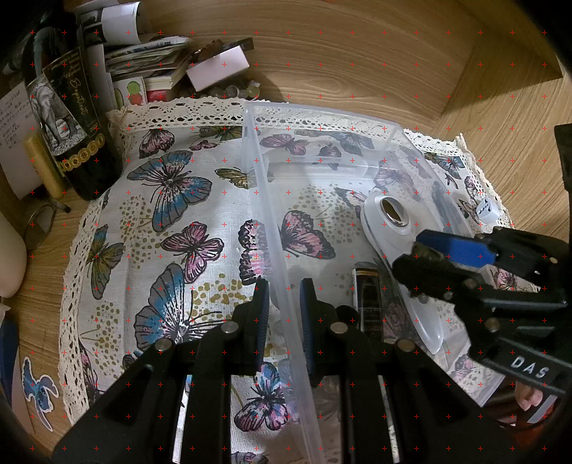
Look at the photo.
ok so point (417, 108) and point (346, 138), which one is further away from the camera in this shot point (417, 108)
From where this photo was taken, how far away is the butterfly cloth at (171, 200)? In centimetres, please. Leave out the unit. 17.9
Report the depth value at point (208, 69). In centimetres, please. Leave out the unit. 19.6
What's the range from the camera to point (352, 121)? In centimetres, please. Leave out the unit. 18.5
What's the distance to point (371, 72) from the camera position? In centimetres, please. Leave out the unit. 28.9
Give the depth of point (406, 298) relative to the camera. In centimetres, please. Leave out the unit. 16.3
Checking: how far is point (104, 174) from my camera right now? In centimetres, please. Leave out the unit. 17.1
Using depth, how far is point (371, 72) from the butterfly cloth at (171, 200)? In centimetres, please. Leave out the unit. 37.3
